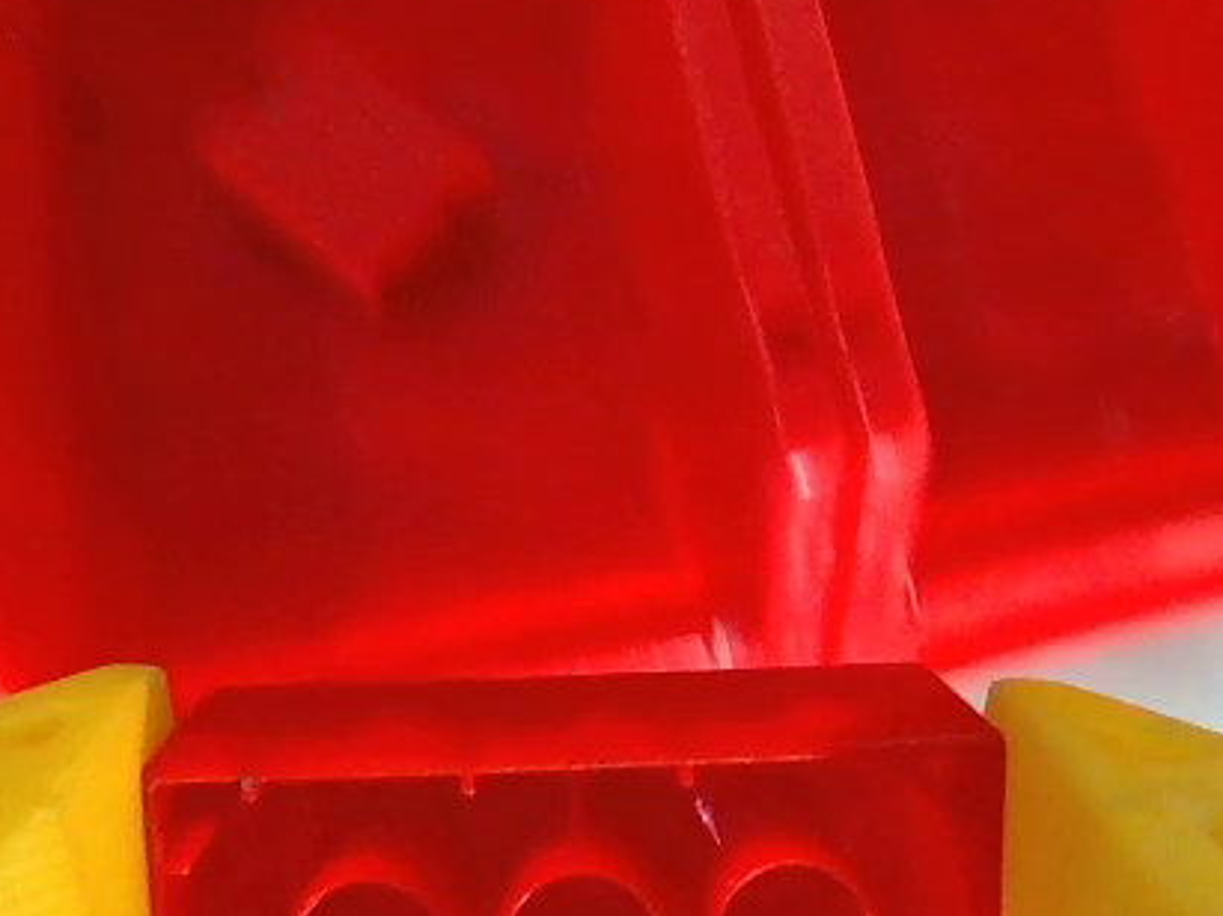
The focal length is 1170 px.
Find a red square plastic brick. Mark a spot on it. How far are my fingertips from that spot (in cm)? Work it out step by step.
Where the fingertips would meet: at (579, 741), depth ~ 9.5 cm
Red square plastic brick: at (602, 887), depth ~ 8.4 cm
Forward = object depth - fingertip depth = 8.4 - 9.5 = -1.1 cm
Right of the fingertips ~ 0.2 cm
Down from the fingertips ~ 0.7 cm
Distance = sqrt(forward**2 + right**2 + down**2) = sqrt((-1.1)**2 + 0.2**2 + 0.7**2) = 1.3 cm
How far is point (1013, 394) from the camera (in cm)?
23.5
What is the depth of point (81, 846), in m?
0.075
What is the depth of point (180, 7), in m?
0.230
